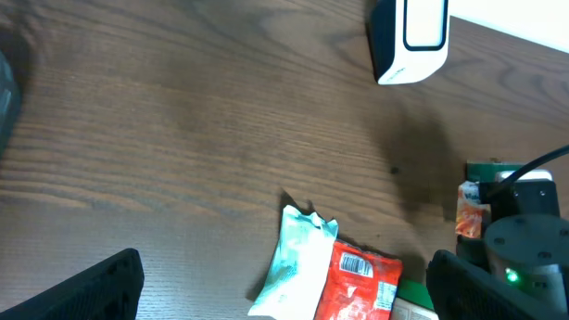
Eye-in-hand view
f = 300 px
Input: Does the spot at (125,311) or the spot at (551,303) sit farther from the camera?
Output: spot at (551,303)
Input: Does the spot at (513,107) or the spot at (306,219) sit farther from the camera?
Output: spot at (513,107)
Input: Does the spot at (189,231) or the spot at (492,154) sit farther from the camera?
Output: spot at (492,154)
Input: The spot at (551,303) and the spot at (189,231): distance (centimeters)? Leave out the unit.
Output: 31.1
Input: Tell me the distance from the viewpoint to the spot at (87,92). [centimeters] Leave out the unit.
Output: 32.1
Input: Measure the straight-line distance from the spot at (492,154) to the spot at (306,219). [centimeters] Leave out the unit.
Output: 35.9
Input: How far is the spot at (87,92) away from the spot at (513,107) (centimeters)? Leave out the unit.
Output: 65.4
